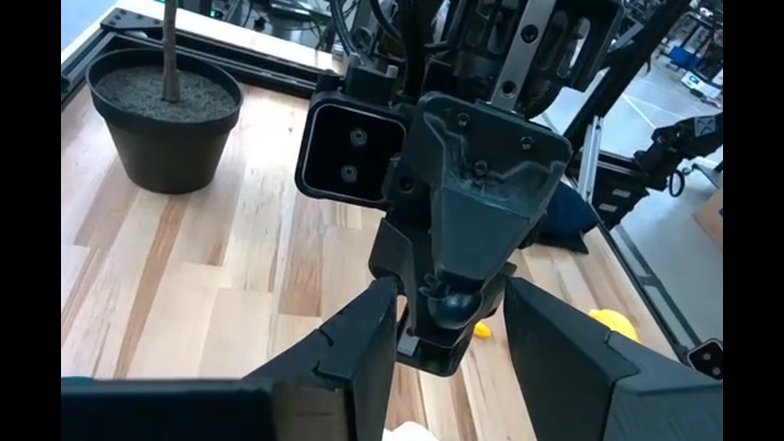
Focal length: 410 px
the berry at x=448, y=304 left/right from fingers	left 0.3 cm
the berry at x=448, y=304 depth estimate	10.4 cm
